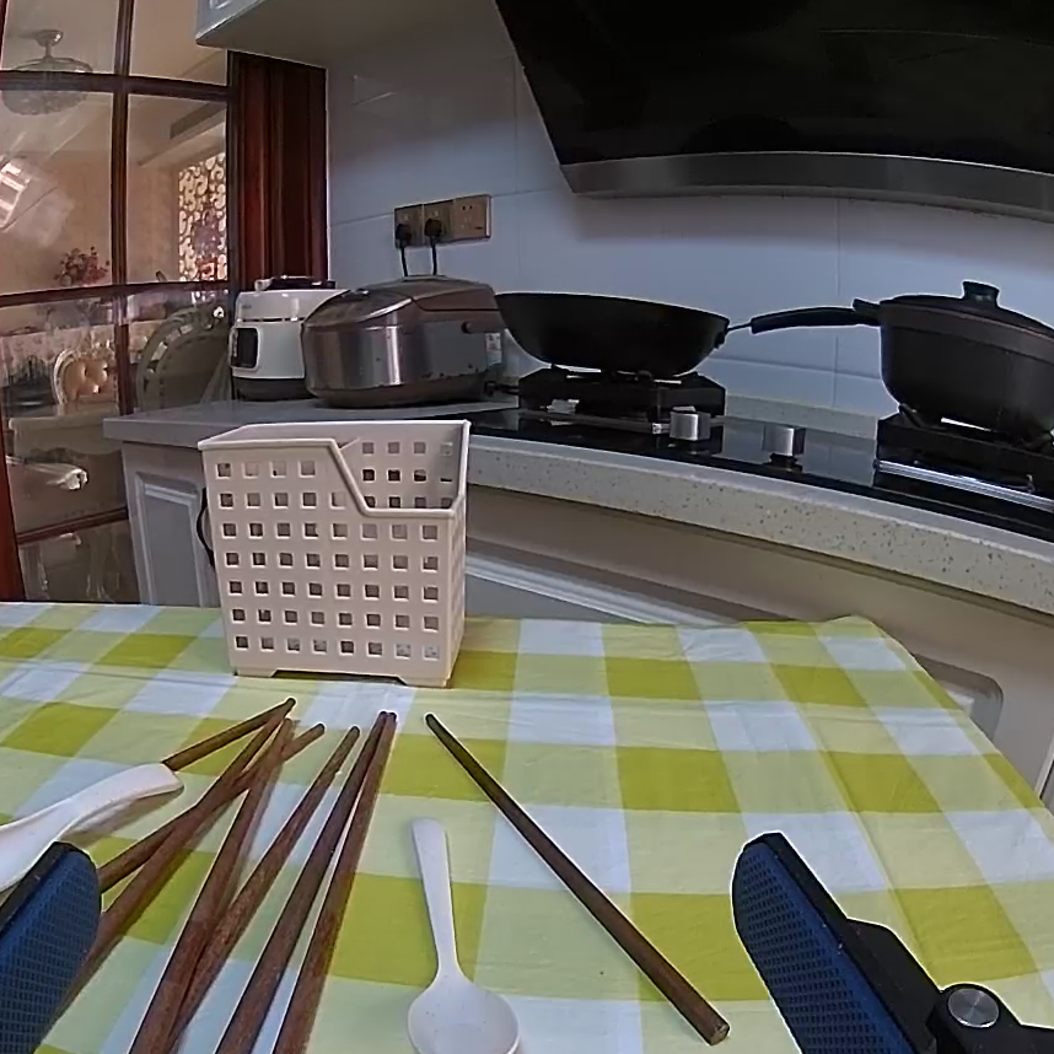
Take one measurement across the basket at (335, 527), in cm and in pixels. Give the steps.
Actual span: about 14.6 cm
Opposite edges: (213, 553), (463, 553)
Span in pixels = 463 - 213 = 250 px
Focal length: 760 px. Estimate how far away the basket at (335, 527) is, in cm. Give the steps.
Distance from the camera = focal length * actual span / span in pixels = 760 * 14.6 / 250 = 44.4 cm
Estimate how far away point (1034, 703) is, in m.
0.431
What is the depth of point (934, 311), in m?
0.549
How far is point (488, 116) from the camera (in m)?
1.212
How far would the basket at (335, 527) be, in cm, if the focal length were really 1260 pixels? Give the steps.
Distance from the camera = focal length * actual span / span in pixels = 1260 * 14.6 / 250 = 73.6 cm
